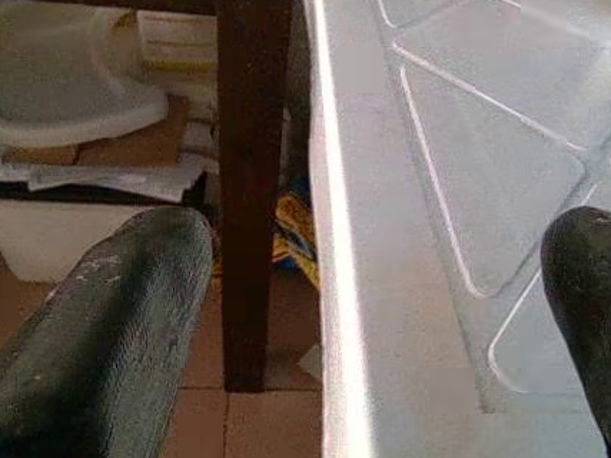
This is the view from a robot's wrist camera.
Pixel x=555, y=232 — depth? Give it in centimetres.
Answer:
around 10 cm
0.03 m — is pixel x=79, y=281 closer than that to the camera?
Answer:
no
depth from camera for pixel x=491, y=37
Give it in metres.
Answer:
around 0.26 m
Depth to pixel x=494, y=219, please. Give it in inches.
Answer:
around 6 in
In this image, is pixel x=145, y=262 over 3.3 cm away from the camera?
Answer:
yes
